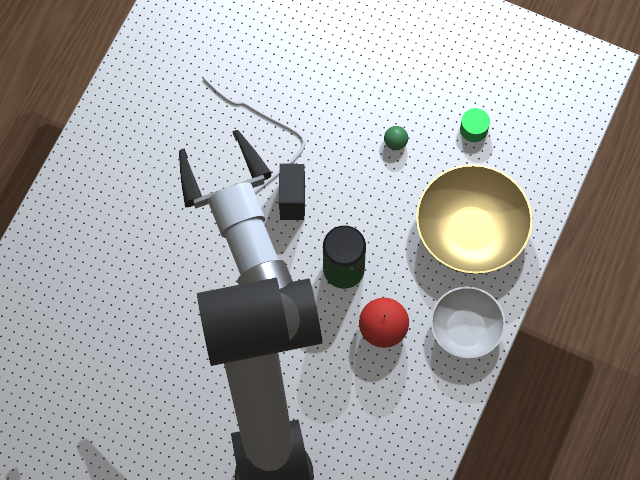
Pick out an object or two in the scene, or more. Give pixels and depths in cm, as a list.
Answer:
- bowl (474, 219): 246.6 cm

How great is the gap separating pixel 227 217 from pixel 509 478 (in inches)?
49.05

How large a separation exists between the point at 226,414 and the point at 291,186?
0.37 metres

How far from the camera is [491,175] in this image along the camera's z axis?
2.46 m

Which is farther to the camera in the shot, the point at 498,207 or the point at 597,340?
the point at 597,340

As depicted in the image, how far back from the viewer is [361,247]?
7.636 feet

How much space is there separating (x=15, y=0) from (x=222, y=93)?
108.5 centimetres

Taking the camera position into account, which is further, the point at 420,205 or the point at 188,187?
the point at 420,205

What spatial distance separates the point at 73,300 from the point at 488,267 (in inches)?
25.96

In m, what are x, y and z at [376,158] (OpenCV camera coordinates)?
(0.092, -0.133, 2.507)

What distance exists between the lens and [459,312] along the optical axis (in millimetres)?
2415

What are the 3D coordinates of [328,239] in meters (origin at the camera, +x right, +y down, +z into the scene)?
(0.013, -0.001, 2.332)

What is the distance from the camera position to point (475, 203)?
8.118 ft

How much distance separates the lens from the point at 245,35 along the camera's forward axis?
258.2 cm

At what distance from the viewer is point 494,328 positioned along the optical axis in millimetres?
2396

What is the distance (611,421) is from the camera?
311.9 centimetres

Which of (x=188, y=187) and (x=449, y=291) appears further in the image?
(x=449, y=291)

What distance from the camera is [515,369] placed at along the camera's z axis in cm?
315.6
